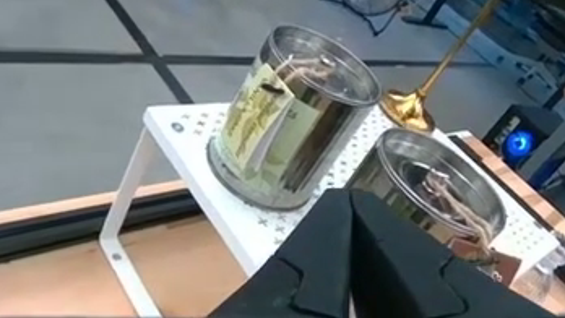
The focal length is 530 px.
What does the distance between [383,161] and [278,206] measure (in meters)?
0.094

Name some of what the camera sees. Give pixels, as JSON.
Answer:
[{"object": "tall candle stick holder", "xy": [479, 20]}]

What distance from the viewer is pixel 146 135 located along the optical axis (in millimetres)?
368

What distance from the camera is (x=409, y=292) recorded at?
0.215 ft

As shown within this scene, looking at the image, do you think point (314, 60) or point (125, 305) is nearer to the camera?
point (314, 60)

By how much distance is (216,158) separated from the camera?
33.4cm

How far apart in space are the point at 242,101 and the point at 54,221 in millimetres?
199

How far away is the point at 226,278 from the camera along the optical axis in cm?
47.8

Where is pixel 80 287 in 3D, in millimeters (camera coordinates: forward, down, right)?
(403, 95, -150)

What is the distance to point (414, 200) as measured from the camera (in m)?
0.251

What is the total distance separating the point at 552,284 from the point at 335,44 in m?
0.604

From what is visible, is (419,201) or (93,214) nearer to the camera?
(419,201)

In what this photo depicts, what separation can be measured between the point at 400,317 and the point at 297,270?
15 mm

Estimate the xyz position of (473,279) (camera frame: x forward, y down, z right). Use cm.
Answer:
(6.8, 1.6, 2.5)

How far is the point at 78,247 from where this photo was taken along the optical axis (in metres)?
0.428

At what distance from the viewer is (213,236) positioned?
0.507 m

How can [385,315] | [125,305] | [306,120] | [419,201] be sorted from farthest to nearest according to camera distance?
[125,305]
[306,120]
[419,201]
[385,315]

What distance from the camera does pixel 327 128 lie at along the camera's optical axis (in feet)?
1.002
